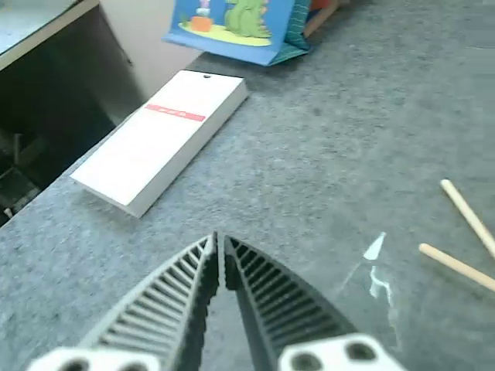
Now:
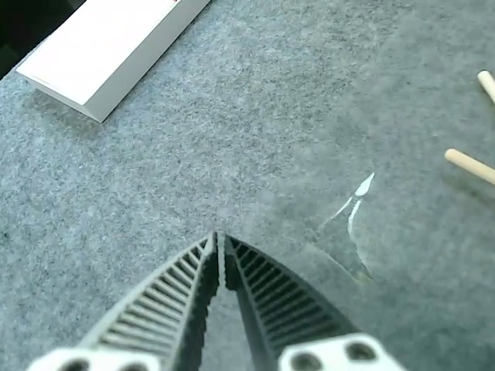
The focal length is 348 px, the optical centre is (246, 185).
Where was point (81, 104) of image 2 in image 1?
[124, 204]
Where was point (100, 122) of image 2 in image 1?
[138, 218]
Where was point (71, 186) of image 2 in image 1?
[113, 272]
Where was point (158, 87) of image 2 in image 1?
[186, 189]
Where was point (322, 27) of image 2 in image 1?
[317, 142]
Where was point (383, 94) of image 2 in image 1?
[368, 197]
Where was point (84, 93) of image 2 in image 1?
[127, 194]
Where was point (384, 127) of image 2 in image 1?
[370, 224]
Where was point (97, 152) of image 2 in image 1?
[136, 244]
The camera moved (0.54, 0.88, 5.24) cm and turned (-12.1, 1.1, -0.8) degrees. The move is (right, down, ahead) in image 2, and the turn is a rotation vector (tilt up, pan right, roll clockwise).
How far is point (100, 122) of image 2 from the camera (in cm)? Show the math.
Same point in image 1: (138, 218)
Lens distortion: small
Without the rotation = (138, 218) rotated by (12.1, -1.1, 0.8) degrees = (130, 143)
Shift in x = 130 - 100 = 30 px
Pixels from centre = 130 - 246 = -116 px
Depth = (focal length * move right - pixels from centre * move ahead) / shift = (348 * 0.54 - (-116) * 5.24) / 30 = (187.92 - (-607.84)) / 30 = 795.76 / 30 = 26.5 cm
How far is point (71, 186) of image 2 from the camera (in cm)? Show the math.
Same point in image 1: (113, 272)
Lens distortion: small
Without the rotation = (113, 272) rotated by (12.1, -1.1, 0.8) degrees = (109, 195)
Shift in x = 109 - 71 = 38 px
Pixels from centre = 109 - 246 = -137 px
Depth = (focal length * move right - pixels from centre * move ahead) / shift = (348 * 0.54 - (-137) * 5.24) / 38 = (187.92 - (-717.88)) / 38 = 905.8 / 38 = 23.8 cm
